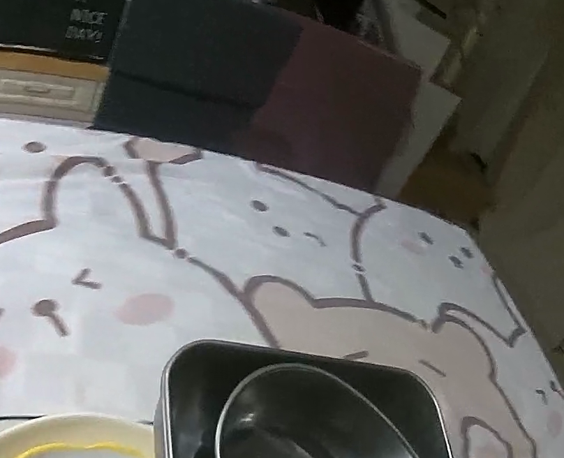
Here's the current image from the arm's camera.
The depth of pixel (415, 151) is 2717 millimeters.
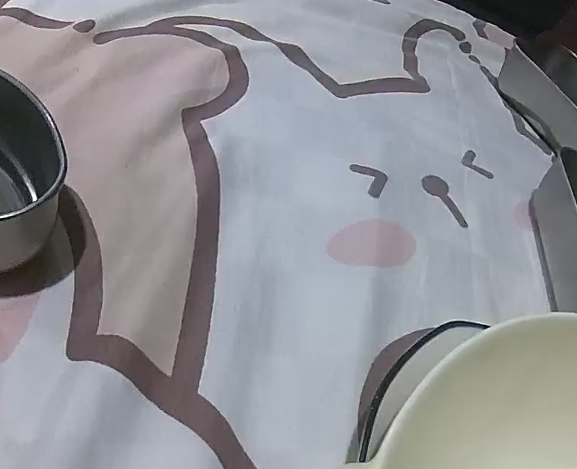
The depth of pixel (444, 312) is 260 millimeters.
